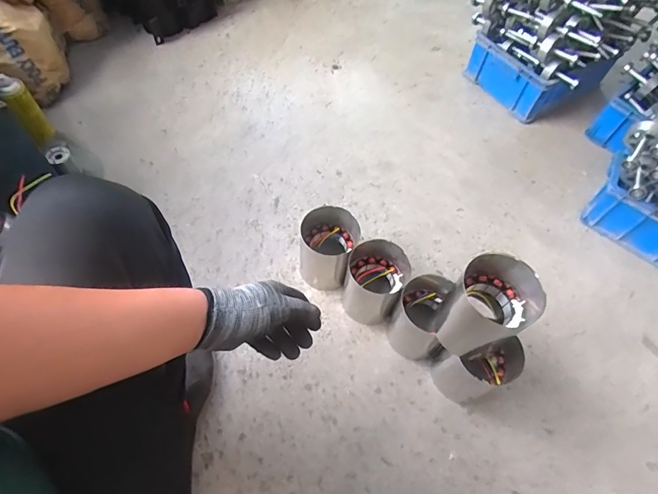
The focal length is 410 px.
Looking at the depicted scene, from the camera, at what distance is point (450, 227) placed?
3.367 feet

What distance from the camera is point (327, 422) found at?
0.771 metres

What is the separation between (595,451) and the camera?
779 millimetres

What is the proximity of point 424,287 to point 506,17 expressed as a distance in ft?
2.817

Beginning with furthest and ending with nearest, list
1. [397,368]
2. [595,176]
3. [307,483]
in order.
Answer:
[595,176]
[397,368]
[307,483]

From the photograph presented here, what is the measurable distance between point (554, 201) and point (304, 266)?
27.61 inches

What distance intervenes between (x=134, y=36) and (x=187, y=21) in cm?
19.8

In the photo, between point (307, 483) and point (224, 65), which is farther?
point (224, 65)

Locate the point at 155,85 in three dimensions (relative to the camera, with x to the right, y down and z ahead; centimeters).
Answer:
(-50.2, -46.9, 118.8)

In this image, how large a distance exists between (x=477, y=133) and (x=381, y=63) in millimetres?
406

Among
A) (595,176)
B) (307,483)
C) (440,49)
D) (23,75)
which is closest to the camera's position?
(307,483)

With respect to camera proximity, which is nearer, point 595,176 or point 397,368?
point 397,368

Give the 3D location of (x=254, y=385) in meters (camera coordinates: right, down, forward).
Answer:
(-0.148, 0.275, 0.816)

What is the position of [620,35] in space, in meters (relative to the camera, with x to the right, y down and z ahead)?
(0.859, -0.624, 1.209)

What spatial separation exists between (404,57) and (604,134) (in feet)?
2.161

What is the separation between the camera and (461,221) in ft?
3.403

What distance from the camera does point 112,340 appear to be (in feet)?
1.098

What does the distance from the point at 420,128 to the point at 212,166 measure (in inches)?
23.80

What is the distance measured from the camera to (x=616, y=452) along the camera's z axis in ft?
2.565

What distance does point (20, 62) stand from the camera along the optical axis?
1.026 m

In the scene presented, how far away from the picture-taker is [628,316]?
36.89 inches

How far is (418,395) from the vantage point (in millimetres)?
816

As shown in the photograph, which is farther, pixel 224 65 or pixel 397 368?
pixel 224 65
